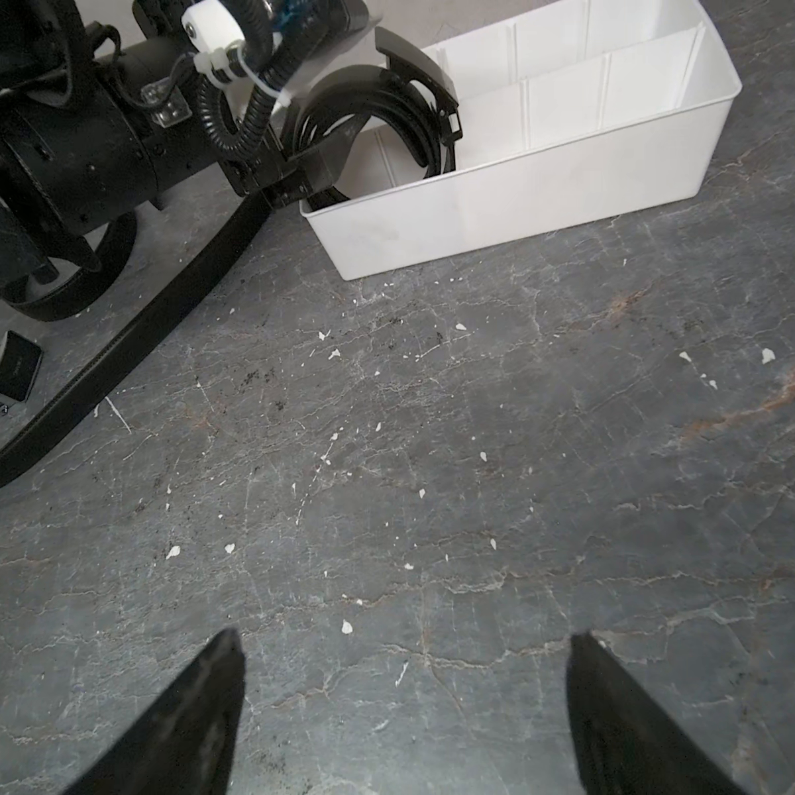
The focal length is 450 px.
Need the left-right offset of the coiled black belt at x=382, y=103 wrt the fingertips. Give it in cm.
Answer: 2.3 centimetres left
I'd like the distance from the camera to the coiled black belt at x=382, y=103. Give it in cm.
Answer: approx. 29.9 centimetres
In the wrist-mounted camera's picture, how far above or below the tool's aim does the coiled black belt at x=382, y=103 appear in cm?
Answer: 11.9 centimetres up
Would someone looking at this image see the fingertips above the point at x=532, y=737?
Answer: yes
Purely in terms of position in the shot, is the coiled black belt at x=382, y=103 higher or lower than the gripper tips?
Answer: higher
